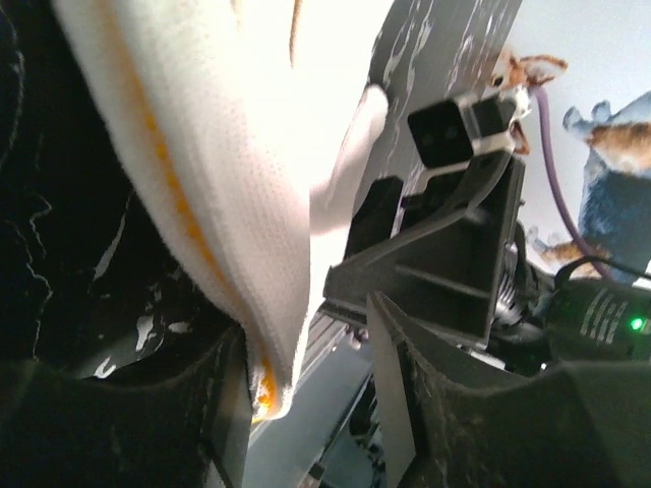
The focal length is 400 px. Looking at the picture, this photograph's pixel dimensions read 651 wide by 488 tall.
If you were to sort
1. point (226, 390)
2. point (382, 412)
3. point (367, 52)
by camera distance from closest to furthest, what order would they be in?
point (226, 390) < point (382, 412) < point (367, 52)

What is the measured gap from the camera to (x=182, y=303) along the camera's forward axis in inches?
5.80

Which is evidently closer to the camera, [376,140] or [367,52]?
[367,52]

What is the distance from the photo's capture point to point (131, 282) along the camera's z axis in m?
0.119

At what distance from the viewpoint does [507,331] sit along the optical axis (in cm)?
26.2

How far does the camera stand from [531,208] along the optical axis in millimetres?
662

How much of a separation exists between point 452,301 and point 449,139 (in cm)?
11.6

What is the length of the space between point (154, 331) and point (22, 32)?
0.098 m

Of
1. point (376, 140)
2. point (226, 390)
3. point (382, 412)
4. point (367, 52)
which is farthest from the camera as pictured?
point (376, 140)

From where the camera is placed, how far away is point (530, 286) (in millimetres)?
243

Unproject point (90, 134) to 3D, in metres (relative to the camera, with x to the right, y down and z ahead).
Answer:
(-0.050, -0.025, 0.087)

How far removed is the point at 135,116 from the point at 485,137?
0.729 ft

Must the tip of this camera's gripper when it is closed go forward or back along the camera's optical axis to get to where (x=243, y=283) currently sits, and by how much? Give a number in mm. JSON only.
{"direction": "back", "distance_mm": 37}

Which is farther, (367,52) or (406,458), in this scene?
(367,52)

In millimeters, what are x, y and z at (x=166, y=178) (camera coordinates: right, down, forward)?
(-36, -17, 95)

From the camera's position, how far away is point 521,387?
4.1 centimetres

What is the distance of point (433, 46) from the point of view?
27.7 cm

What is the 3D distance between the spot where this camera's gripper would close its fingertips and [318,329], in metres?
0.205

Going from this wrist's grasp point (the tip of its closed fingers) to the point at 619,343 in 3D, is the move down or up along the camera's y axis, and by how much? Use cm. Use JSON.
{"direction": "down", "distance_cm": 3.1}

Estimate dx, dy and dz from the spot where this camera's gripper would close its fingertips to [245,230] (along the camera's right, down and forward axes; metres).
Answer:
(-0.019, -0.023, -0.040)

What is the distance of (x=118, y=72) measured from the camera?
79mm

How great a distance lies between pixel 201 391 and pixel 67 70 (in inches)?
2.63

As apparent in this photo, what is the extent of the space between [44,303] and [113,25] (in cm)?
6.5

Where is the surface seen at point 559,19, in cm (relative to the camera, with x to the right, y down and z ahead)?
(35.1, -33.1, 57.2)

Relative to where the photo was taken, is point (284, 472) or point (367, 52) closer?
point (367, 52)

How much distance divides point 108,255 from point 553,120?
0.687 m

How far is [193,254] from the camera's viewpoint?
0.108 metres
